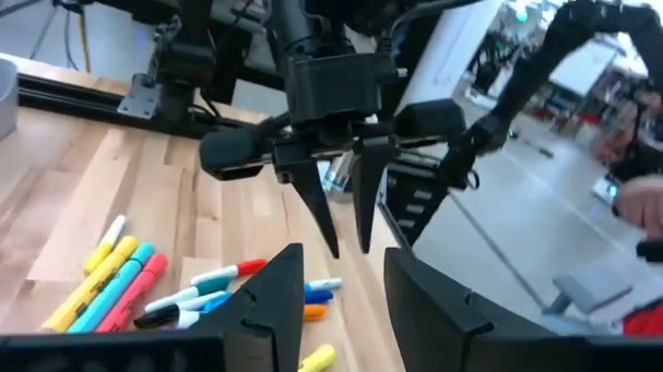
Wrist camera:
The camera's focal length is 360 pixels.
the yellow marker at column 71, row 309 lateral side relative to the gripper = Left.
finger-to-highlighter at column 103, row 250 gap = 33.5 cm.
forward fingertip travel left to the yellow marker at column 71, row 309 = 14.5 cm.
